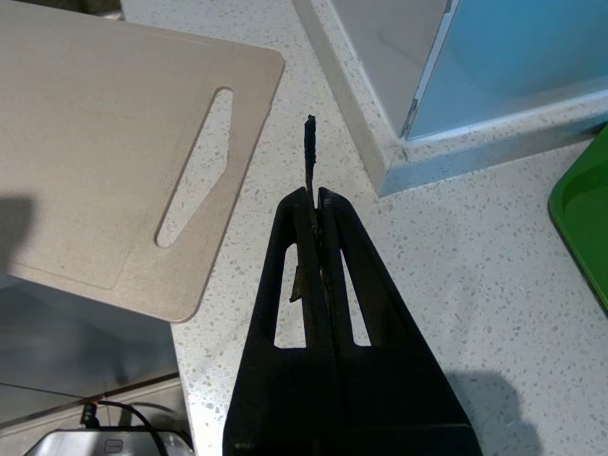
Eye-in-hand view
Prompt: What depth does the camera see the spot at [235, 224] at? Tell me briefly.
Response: The camera is 0.333 m from the spot at [235, 224].

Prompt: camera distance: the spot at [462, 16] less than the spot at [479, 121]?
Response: Yes.

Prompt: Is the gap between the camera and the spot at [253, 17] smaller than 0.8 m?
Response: Yes.

